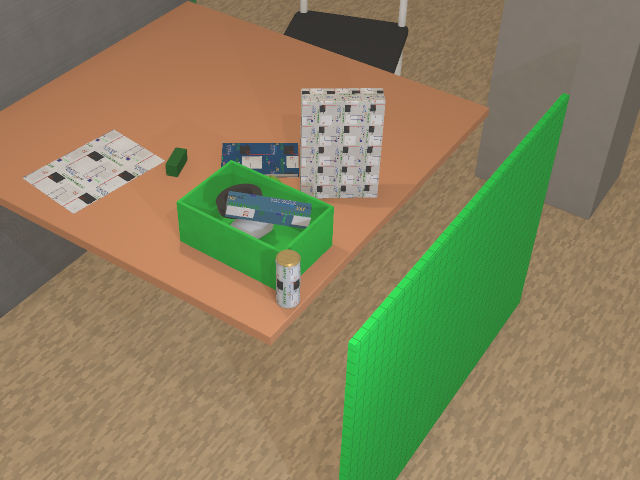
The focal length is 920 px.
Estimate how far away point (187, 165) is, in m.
2.405
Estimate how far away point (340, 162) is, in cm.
224.6
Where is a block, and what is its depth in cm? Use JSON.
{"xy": [176, 162], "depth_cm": 235.2}
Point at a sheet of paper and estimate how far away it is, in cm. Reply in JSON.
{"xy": [93, 170], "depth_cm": 237.8}
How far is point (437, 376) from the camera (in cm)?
244.8
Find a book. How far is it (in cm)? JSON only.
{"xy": [264, 157], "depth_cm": 242.2}
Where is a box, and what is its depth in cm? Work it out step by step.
Location: (341, 141)
Opposite edges: (300, 142), (381, 142)
Apparent size = 381 - 300 = 81 px
True size ≈ 19.5 cm
Depth = focal length * true size / apparent size = 920 * 19.5 / 81 = 221.5 cm
